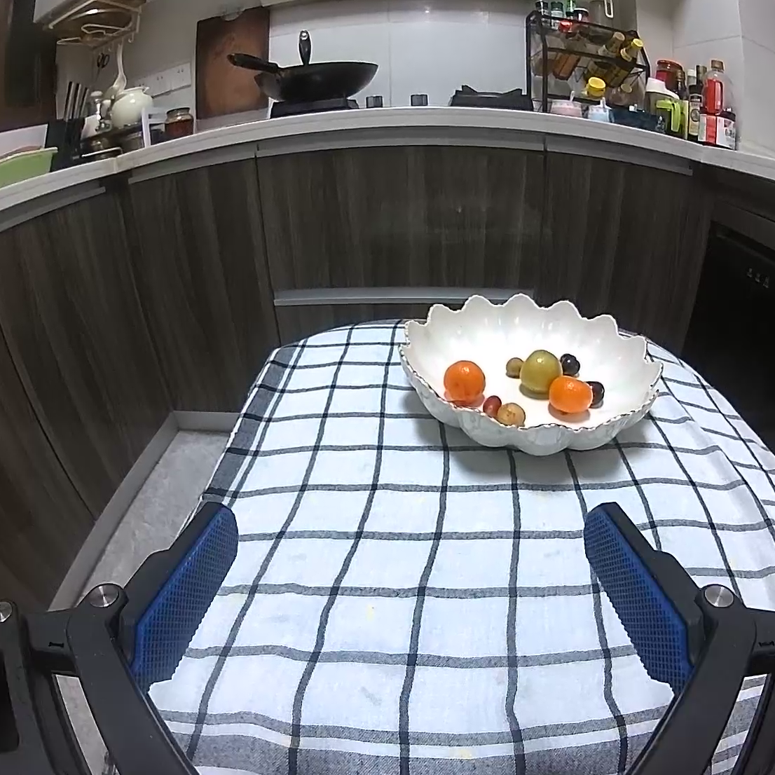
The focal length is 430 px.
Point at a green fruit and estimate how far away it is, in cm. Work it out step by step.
Pixel: (542, 367)
Edges: (526, 390), (552, 354)
Size in pixels = √((552 - 526)² + (390 - 354)²) = 44 px
Actual size ≈ 4.9 cm
Depth = focal length × actual size / size in pixels = 430 × 4.9 / 44 = 47.9 cm
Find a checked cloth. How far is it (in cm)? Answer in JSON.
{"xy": [409, 639], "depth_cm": 24.0}
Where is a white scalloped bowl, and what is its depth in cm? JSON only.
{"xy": [483, 333], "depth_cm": 54.3}
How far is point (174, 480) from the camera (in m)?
0.994
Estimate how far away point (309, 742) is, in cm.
17.6
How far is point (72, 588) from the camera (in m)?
0.616
